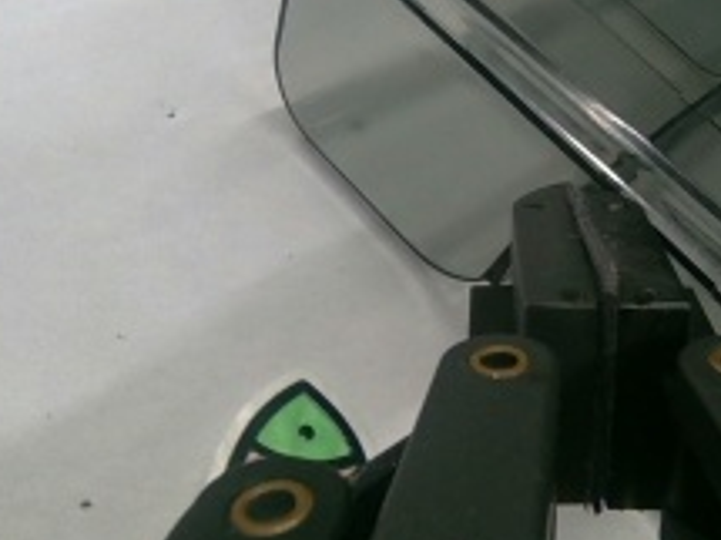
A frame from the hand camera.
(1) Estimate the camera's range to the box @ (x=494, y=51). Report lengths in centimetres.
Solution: 9.5
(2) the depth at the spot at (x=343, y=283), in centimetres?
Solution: 13.4
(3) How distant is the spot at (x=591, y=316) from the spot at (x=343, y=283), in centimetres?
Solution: 6.8
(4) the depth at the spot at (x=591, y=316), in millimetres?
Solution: 71
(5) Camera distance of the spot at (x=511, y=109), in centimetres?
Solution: 9.6
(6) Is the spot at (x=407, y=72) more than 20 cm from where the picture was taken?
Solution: nope
